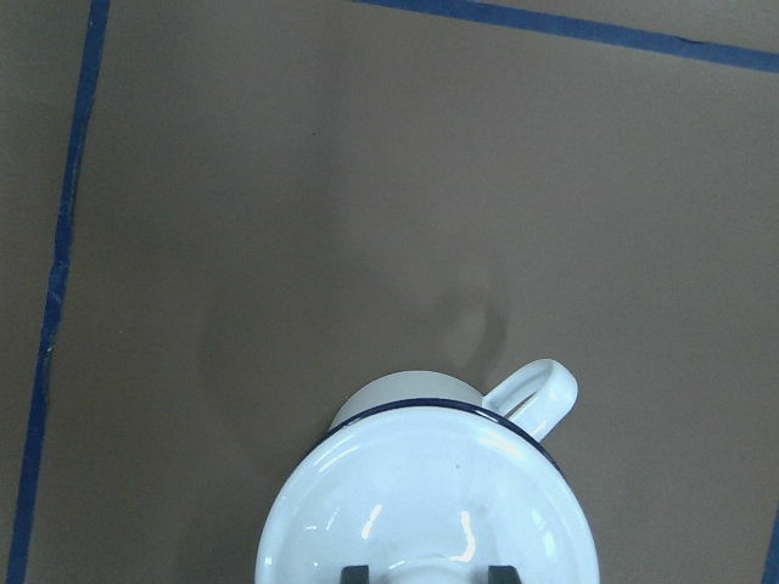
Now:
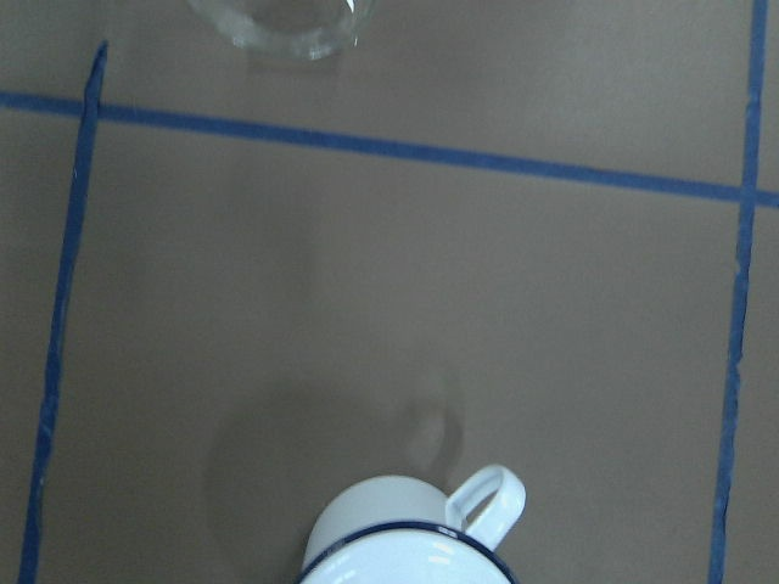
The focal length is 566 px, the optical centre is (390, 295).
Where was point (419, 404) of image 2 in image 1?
[458, 296]
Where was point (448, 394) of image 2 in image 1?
[492, 287]
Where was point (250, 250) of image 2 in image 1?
[279, 111]
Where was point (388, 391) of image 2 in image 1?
[425, 279]
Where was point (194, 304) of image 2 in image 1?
[215, 169]
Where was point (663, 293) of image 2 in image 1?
[753, 187]
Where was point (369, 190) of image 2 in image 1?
[417, 48]
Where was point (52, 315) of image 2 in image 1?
[64, 173]
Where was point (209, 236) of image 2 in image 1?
[235, 94]
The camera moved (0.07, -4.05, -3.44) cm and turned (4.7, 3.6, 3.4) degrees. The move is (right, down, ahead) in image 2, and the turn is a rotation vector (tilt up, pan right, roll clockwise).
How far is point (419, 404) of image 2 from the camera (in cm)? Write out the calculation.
Same point in image 1: (458, 296)
Lens distortion: small
Without the rotation = (458, 296) rotated by (-4.7, -3.6, -3.4) degrees = (424, 339)
Disparity in y = 339 - 404 = -65 px
Pixels from centre = 339 - 295 = 44 px
Depth = (focal length · move down - pixels from centre · move ahead) / disparity = (566 · (-4.05) - 44 · (-3.44)) / (-65) = (-2292.3 - (-151.36)) / (-65) = -2140.94 / (-65) = 32.9 cm
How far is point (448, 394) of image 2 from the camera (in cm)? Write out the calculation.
Same point in image 1: (492, 287)
Lens distortion: small
Without the rotation = (492, 287) rotated by (-4.7, -3.6, -3.4) degrees = (457, 328)
Disparity in y = 328 - 394 = -66 px
Pixels from centre = 328 - 295 = 33 px
Depth = (focal length · move down - pixels from centre · move ahead) / disparity = (566 · (-4.05) - 33 · (-3.44)) / (-66) = (-2292.3 - (-113.52)) / (-66) = -2178.78 / (-66) = 33.0 cm
